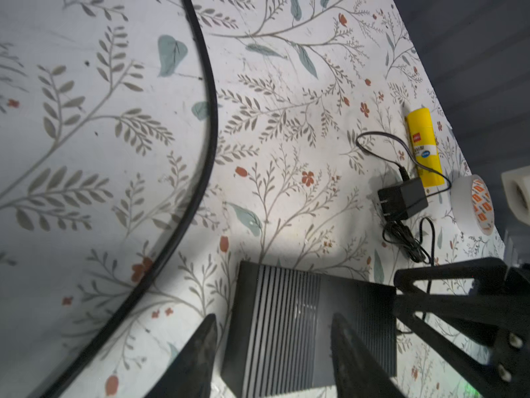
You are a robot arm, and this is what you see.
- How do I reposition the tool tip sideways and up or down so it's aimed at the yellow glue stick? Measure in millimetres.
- 196 mm right and 42 mm up
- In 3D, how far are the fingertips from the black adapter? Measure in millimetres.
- around 198 mm
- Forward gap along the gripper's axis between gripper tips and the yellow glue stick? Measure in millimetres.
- around 240 mm
